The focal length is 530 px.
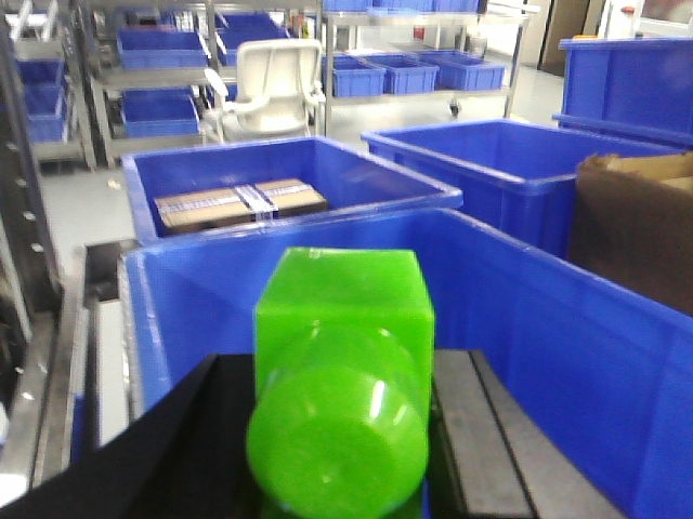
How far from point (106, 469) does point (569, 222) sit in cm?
69.1

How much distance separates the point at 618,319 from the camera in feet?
1.250

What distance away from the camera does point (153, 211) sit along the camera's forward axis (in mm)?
814

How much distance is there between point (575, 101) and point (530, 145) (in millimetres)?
254

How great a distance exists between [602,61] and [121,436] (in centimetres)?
123.8

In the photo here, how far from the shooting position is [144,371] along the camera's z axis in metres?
0.327

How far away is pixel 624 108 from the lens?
1.081m

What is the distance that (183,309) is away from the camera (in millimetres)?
491

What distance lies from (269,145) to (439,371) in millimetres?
863

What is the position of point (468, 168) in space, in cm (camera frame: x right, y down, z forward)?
(18.7, -9.7, 75.3)

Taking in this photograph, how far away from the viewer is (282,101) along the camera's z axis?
2.506 metres

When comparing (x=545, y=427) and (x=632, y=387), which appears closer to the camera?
(x=632, y=387)

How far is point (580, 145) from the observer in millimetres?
933

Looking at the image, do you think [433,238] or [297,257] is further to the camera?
[433,238]

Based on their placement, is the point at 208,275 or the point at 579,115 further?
the point at 579,115

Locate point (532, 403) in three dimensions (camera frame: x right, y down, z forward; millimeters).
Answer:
(172, 146, 471)

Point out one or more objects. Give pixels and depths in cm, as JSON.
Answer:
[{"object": "green block", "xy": [344, 358], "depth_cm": 8.2}]

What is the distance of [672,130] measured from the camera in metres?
0.999
